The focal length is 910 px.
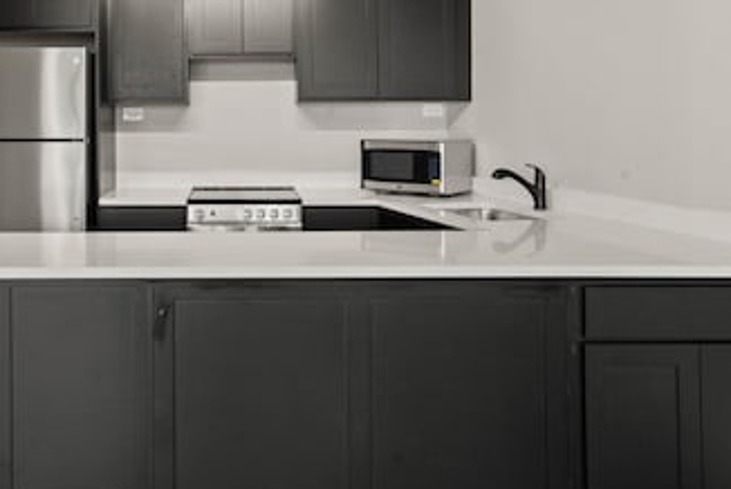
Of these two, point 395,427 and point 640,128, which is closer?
point 395,427

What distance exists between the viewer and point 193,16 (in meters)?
5.03

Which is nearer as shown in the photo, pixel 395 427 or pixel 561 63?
pixel 395 427

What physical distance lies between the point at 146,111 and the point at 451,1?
6.30 feet

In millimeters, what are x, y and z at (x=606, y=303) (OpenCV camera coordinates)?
(692, 165, 2806)

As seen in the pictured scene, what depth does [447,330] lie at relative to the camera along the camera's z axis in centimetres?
277

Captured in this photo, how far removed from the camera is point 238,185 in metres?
5.49

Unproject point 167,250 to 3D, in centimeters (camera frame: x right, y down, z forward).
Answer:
(-65, 2, 292)

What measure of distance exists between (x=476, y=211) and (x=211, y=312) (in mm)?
2153

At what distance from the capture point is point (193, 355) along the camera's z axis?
2678 millimetres

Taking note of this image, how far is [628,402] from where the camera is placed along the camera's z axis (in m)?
2.85

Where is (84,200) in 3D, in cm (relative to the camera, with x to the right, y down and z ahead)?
(-146, -22, 460)

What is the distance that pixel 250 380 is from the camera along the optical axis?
271 centimetres

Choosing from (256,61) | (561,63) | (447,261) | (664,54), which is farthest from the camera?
(256,61)

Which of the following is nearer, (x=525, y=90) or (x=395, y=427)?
(x=395, y=427)

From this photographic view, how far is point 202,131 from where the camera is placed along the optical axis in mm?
5465

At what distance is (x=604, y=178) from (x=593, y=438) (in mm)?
1503

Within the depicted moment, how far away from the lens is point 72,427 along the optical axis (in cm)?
277

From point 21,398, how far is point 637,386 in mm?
1841

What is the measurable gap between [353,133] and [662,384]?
311 cm

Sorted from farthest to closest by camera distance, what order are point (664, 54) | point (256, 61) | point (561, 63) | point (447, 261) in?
point (256, 61) > point (561, 63) > point (664, 54) > point (447, 261)

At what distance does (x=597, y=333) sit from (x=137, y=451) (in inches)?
56.0

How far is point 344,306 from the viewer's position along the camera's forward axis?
2733 millimetres
